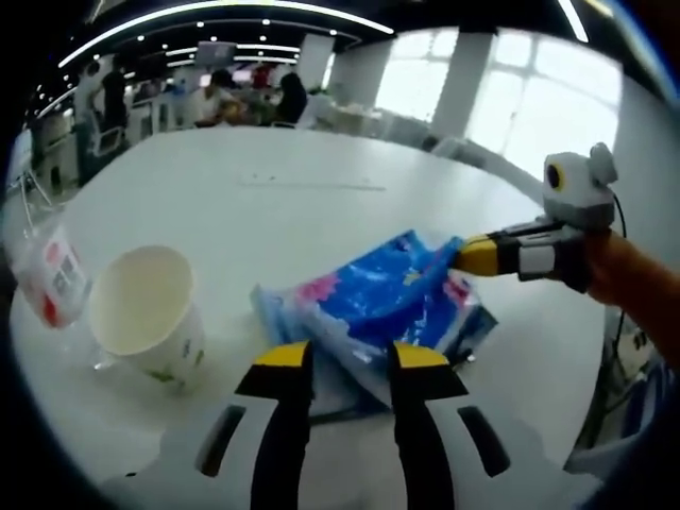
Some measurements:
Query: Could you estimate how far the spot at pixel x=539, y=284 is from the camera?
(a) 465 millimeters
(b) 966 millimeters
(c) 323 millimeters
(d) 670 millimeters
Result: c
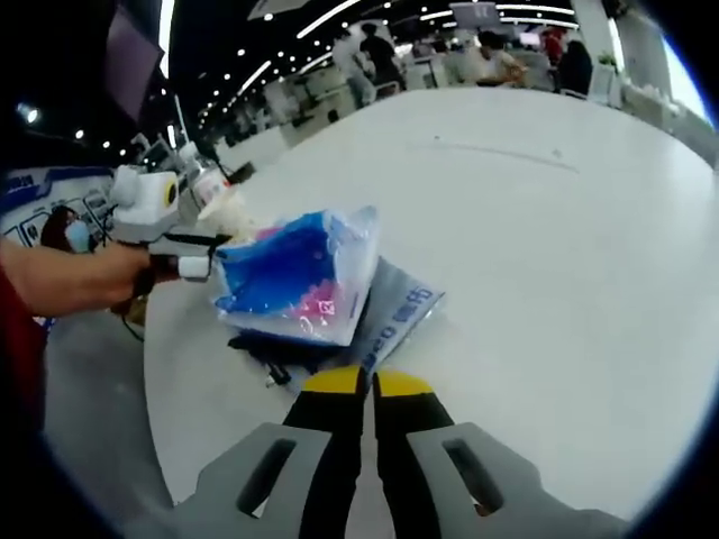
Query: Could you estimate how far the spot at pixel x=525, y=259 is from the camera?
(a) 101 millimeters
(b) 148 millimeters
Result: b
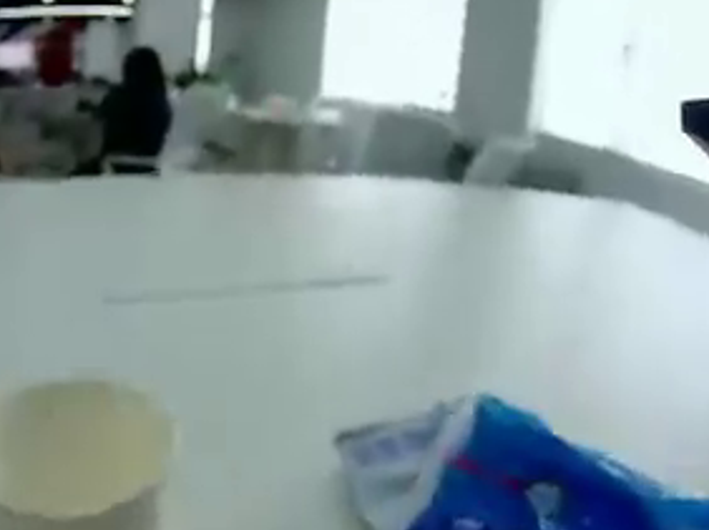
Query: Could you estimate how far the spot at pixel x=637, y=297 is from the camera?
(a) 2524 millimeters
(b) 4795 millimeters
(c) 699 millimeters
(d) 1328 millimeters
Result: c
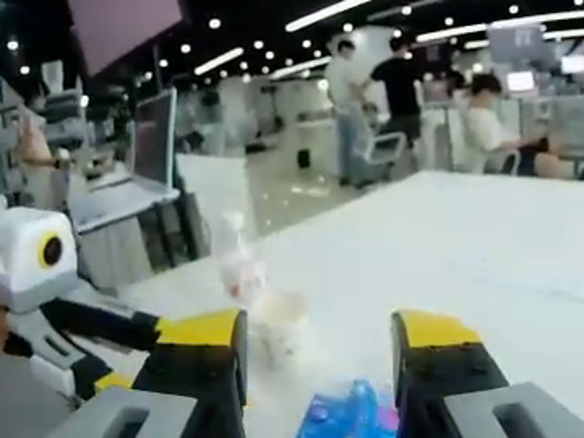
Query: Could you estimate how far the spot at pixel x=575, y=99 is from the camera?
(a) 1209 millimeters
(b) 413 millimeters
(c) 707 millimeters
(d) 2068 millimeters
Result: d
